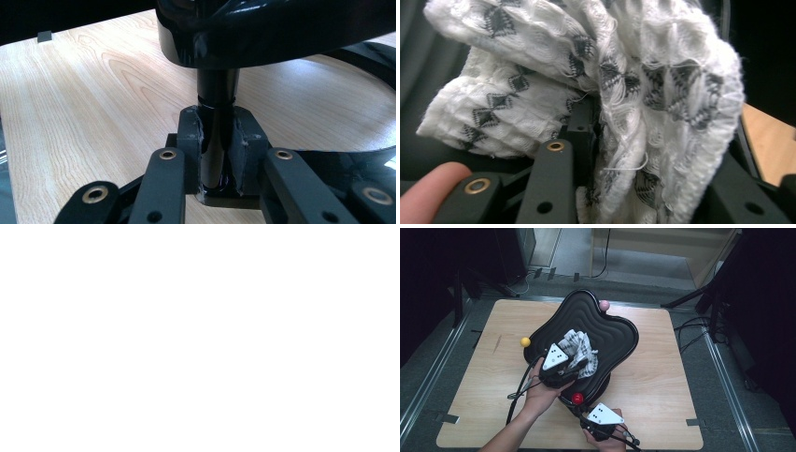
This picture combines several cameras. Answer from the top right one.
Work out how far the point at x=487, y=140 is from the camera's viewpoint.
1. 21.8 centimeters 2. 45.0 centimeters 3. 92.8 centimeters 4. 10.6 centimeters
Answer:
4.
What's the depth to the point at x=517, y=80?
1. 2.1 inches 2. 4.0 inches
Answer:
2.
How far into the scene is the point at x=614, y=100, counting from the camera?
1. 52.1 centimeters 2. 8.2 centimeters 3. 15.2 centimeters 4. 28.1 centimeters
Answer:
2.
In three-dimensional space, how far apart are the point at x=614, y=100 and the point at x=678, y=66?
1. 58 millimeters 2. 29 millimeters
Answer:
2.
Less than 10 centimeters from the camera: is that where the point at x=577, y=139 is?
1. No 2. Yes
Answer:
2.
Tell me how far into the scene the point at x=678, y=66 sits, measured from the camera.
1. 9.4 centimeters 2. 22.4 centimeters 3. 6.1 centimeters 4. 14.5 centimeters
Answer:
3.
